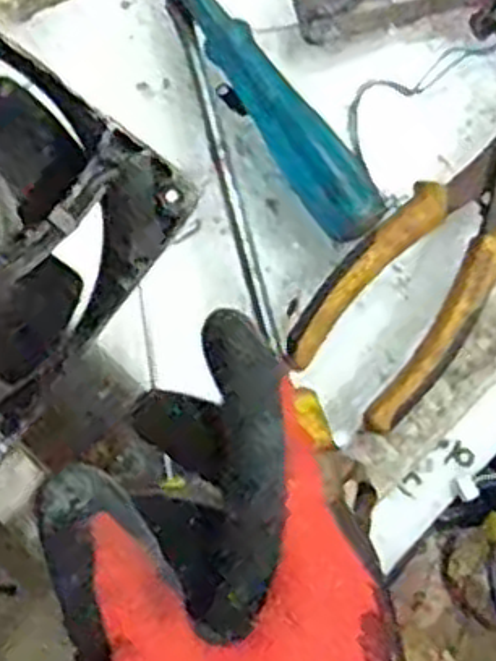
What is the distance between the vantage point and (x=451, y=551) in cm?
71.1

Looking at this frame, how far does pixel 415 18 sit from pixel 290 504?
0.808 feet

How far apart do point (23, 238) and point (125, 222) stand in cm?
2.8

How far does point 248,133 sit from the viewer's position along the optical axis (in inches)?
16.83

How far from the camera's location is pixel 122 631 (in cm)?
24.0

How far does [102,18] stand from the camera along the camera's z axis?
0.43 metres

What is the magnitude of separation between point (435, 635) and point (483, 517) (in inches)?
3.54

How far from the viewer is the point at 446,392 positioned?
410mm

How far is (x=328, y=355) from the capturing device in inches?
16.76

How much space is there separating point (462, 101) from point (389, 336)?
106 mm

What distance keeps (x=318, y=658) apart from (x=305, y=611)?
0.01 metres

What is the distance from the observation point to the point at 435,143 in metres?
0.43

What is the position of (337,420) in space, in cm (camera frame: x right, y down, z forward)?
(3.7, 3.7, 41.9)

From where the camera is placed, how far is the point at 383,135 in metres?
0.42

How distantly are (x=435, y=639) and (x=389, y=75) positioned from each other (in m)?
0.41

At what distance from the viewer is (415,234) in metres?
0.41

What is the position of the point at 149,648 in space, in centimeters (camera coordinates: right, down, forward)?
(-2.3, 7.4, 23.9)

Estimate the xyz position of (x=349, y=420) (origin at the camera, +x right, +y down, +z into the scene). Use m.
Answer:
(0.042, 0.037, 0.417)
